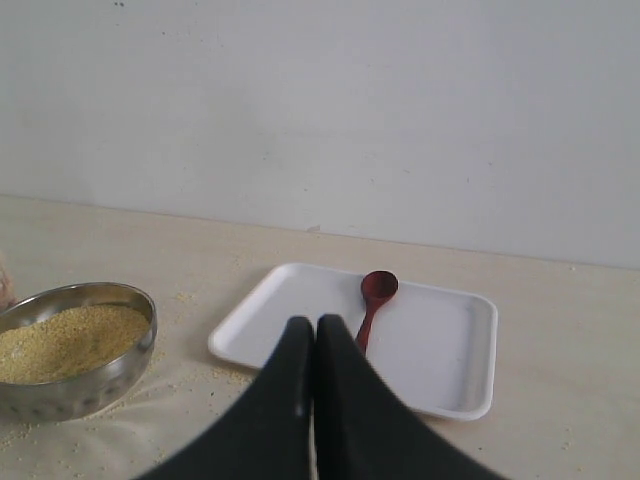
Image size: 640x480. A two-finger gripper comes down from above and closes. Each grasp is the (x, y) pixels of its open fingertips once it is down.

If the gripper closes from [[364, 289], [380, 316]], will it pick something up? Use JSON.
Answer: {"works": false, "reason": "finger_hits_object"}

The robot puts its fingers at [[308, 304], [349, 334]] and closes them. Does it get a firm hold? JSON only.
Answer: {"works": false, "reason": "misses"}

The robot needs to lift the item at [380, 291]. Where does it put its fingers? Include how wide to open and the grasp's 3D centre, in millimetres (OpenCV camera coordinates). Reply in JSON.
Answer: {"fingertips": [[349, 294], [395, 310]], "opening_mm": 59, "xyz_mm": [61, 94, 558]}

